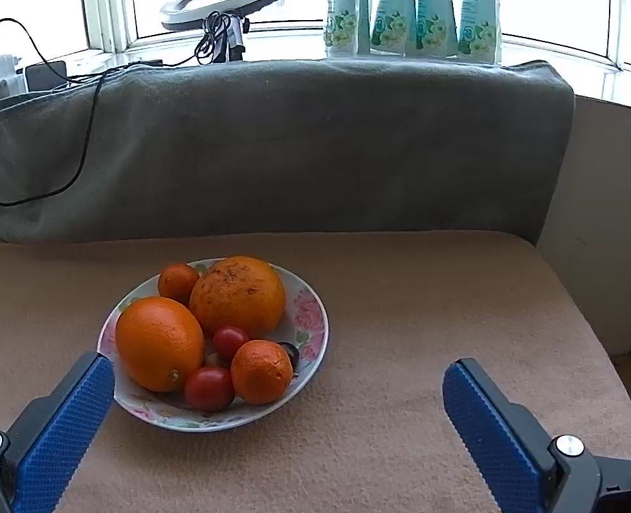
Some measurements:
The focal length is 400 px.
As far as I can tell, pixel (x=569, y=16) is 91 cm from the camera.
In this image, the depth of pixel (x=170, y=89) is roughly 33 cm.
Relative to the camera, pixel (x=12, y=135) sits at a depth of 33 cm.
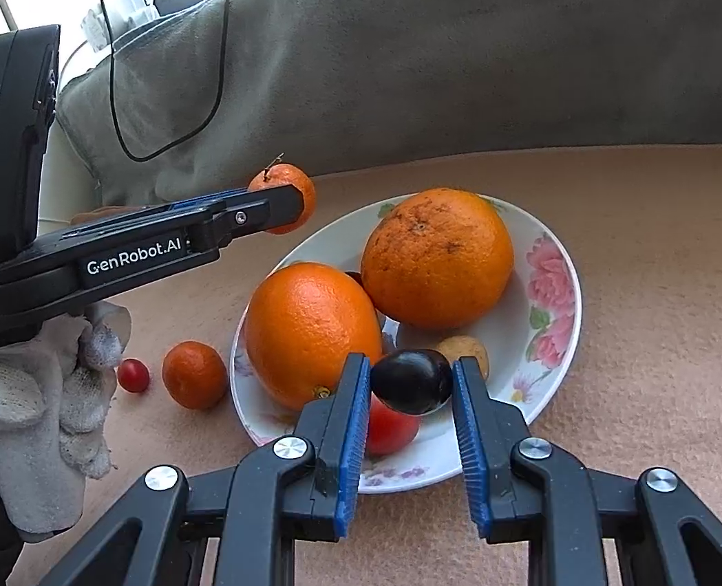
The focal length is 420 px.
As far as I can tell, pixel (x=192, y=53) is 29 cm from the camera.
In this image, the depth of pixel (x=617, y=488) is roughly 7 cm.
Relative to the camera, pixel (x=655, y=319) sits at a depth of 17 cm.
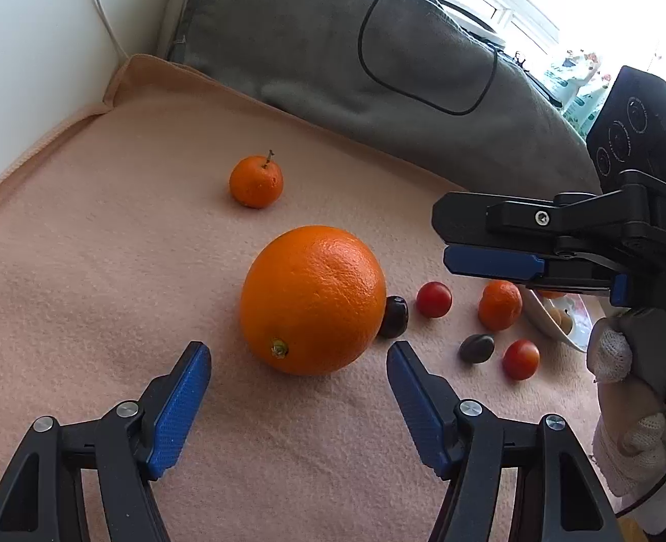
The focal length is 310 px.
As far as I can tell, pixel (x=89, y=404) is 9 cm from the camera.
In this image, the depth of pixel (x=51, y=370) is roughly 8 cm.
Relative to the camera, pixel (x=386, y=466) sits at a depth of 13 cm.
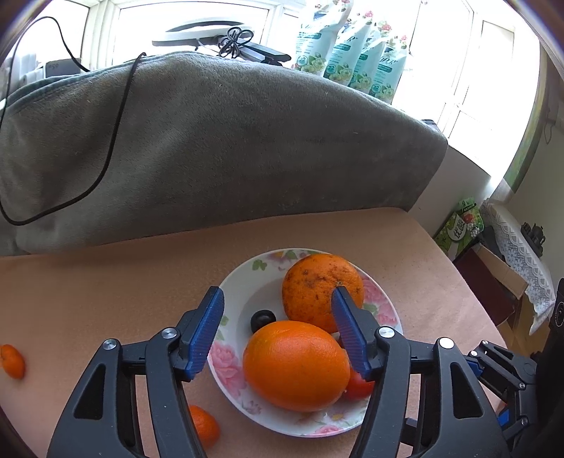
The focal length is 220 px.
As far as I can tell, pixel (x=347, y=270) is 17 cm from the camera.
In this image, the depth of pixel (x=97, y=193) is roughly 14 cm.
Relative to the camera, pixel (x=130, y=179) sits at a depth of 15 cm.
